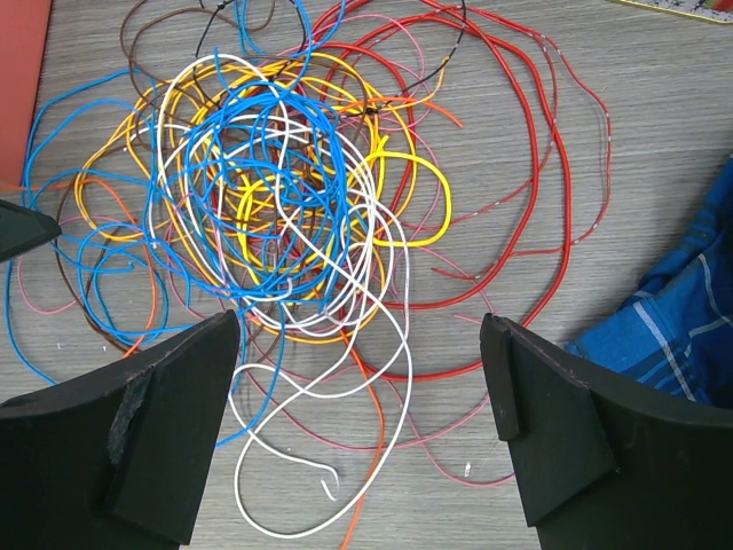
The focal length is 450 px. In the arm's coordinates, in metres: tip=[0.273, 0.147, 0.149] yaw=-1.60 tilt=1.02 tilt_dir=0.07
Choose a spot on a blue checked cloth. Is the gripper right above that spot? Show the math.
Blue checked cloth: pixel (668, 338)
Going straight down, the gripper lands at: (395, 334)
Offset right in the picture ≈ 0.145 m
Offset up in the picture ≈ -0.002 m
Picture right, in the arm's axes = (cos(yaw), sin(yaw)) = (cos(-1.60), sin(-1.60)) = (-0.029, -1.000)
Picture up, in the arm's axes = (-sin(yaw), cos(yaw)) = (1.000, -0.029)
Move = offset right × picture right + offset up × picture up = 0.145 × (-0.029, -1.000) + (-0.002) × (1.000, -0.029) = (-0.006, -0.145) m
Goal = tip + move = (0.273, 0.147) + (-0.006, -0.145) = (0.267, 0.002) m
Length of the move = √((-0.006)² + (-0.145)²) = 0.145 m
Lined up (within 0.02 m)? 0.145 ≥ 0.02, so no
